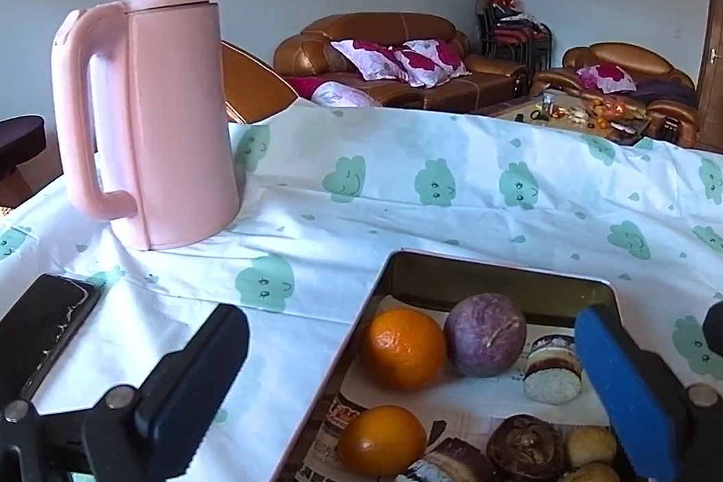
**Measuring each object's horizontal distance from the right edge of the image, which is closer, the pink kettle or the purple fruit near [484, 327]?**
the purple fruit

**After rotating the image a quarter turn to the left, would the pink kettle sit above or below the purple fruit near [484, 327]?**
below

